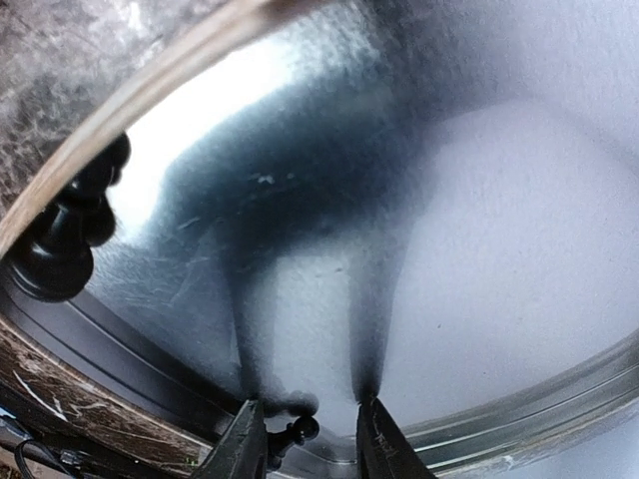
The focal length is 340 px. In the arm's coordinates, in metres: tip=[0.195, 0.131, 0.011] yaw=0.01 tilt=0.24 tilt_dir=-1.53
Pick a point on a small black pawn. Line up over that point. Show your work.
Small black pawn: pixel (305, 429)
Spot straight below the gripper: (311, 403)
Offset right in the picture: about -0.002 m
Offset up in the picture: about -0.008 m
Picture right, in the arm's axes = (cos(yaw), sin(yaw)) = (cos(0.01), sin(0.01)) = (1.000, 0.010)
Picture up, in the arm's axes = (-sin(yaw), cos(yaw)) = (-0.010, 1.000)
Move = offset right * picture right + offset up * picture up = -0.002 * (1.000, 0.010) + (-0.008) * (-0.010, 1.000) = (-0.002, -0.008) m
Target = tip + move = (0.195, 0.131) + (-0.002, -0.008) = (0.193, 0.123) m
Length of the move = sqrt((-0.002)^2 + (-0.008)^2) = 0.008 m
Lined up before moving (within 0.02 m)? 0.008 < 0.02, so yes
